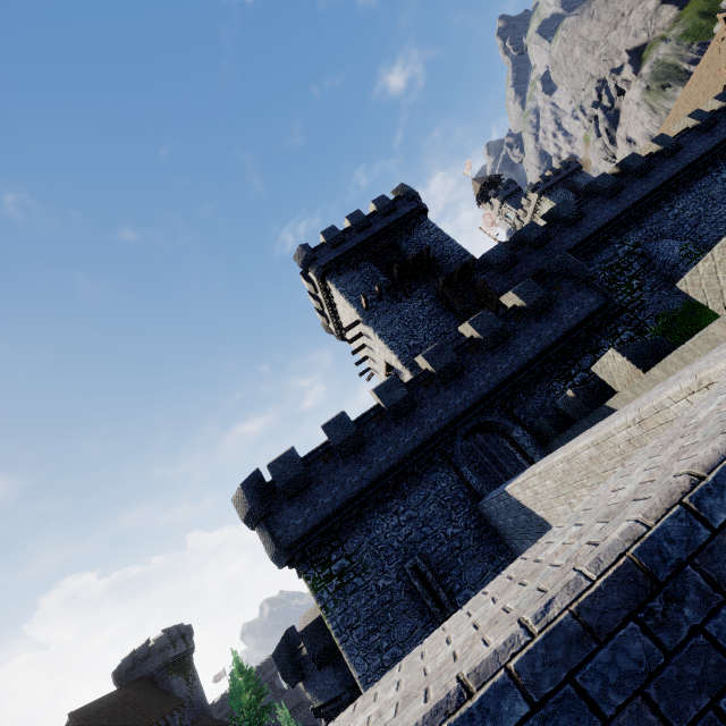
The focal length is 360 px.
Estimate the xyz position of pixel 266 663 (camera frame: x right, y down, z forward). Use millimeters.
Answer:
(-19922, 61631, 74562)

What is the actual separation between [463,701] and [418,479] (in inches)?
623

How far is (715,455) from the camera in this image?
138 cm

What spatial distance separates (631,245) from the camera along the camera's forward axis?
23812 mm

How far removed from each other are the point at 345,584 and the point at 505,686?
16071mm

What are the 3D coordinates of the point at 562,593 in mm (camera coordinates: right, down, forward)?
(691, 802, 1261)

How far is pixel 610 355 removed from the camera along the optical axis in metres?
9.92

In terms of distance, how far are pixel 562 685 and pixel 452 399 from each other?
54.6 ft

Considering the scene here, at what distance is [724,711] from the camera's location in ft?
3.48

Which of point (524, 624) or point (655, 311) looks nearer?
point (524, 624)

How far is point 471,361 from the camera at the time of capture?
1809cm

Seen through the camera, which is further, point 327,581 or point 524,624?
point 327,581

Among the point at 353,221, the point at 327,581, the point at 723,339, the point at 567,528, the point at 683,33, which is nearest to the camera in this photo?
the point at 567,528

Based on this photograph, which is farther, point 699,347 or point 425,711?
point 699,347

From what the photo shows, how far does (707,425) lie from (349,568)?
16.0 m

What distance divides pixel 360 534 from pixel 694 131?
36.7m

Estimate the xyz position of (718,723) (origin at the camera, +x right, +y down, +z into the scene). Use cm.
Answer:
(103, 104, 105)

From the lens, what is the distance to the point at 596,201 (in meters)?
25.2

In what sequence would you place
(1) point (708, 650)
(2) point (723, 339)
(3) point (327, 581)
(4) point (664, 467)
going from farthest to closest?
(3) point (327, 581) → (2) point (723, 339) → (4) point (664, 467) → (1) point (708, 650)

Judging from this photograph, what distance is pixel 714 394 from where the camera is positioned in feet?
7.14

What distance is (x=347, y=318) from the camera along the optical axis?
29.9 m

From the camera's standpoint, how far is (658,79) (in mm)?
70000

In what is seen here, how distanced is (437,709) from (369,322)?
25.0 m
